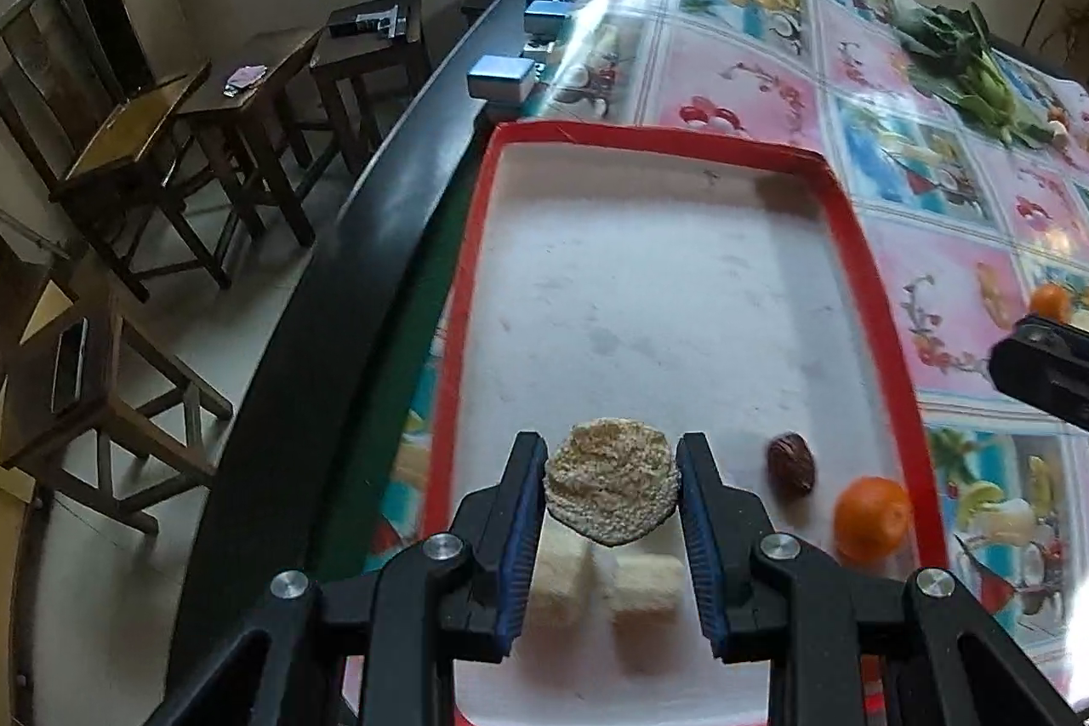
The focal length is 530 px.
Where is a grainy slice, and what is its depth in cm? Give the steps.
Position in the image: (614, 475)
Endpoints: (545, 482), (679, 482)
Span in the image = 679 - 545 = 134 px
True span ~ 2.8 cm
Distance = focal length * true span / span in the image = 530 * 2.8 / 134 = 11.1 cm
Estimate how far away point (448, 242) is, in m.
0.283
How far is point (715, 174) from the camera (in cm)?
31.4
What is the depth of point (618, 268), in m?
0.270
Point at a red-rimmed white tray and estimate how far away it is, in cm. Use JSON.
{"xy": [681, 283], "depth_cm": 26.8}
